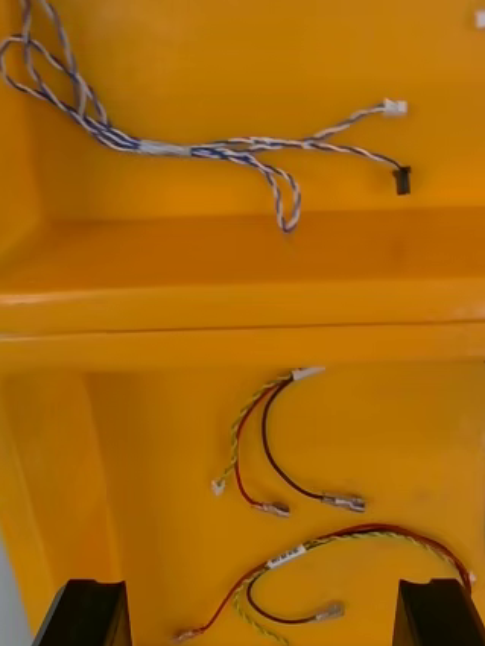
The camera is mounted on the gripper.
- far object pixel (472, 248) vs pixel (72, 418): pixel (72, 418)
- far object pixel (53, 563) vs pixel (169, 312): pixel (53, 563)
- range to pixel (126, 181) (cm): 24.3
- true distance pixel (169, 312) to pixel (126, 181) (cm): 7.4
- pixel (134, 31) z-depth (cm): 21.8
